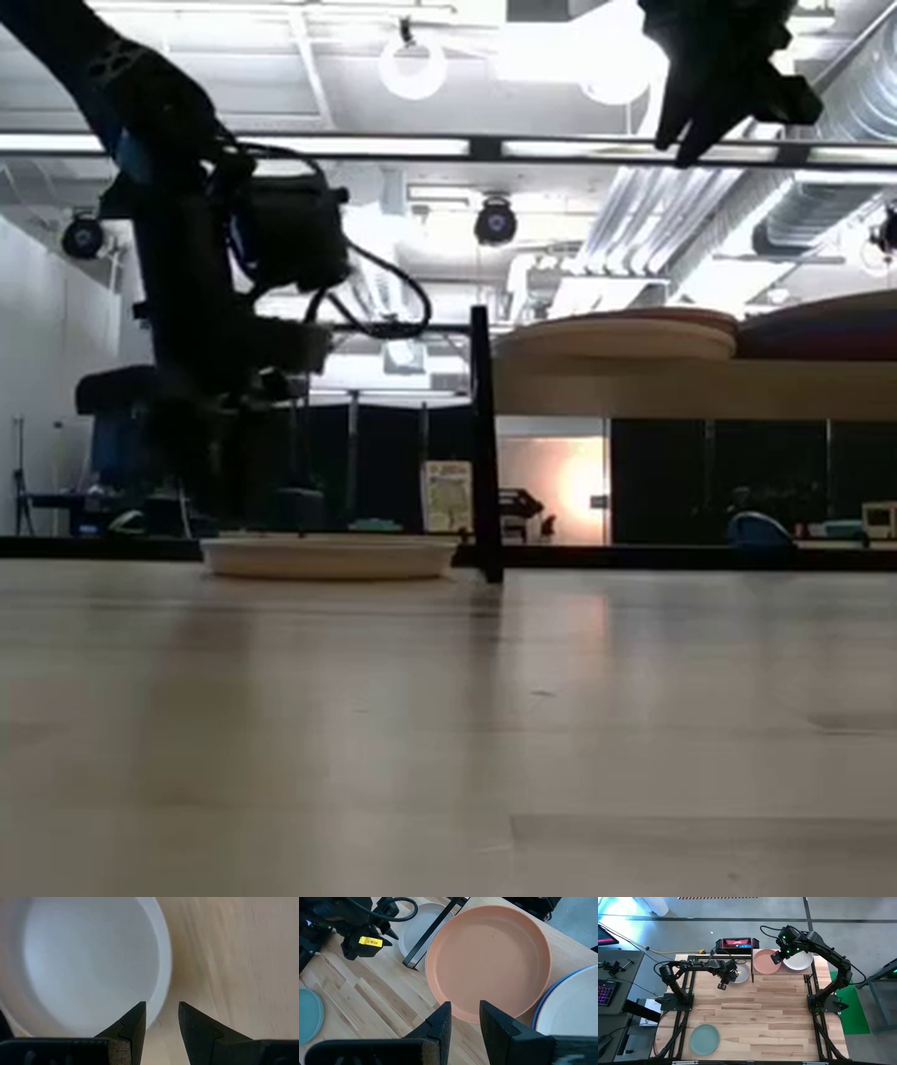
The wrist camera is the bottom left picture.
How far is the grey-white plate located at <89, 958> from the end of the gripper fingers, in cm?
9.3 cm
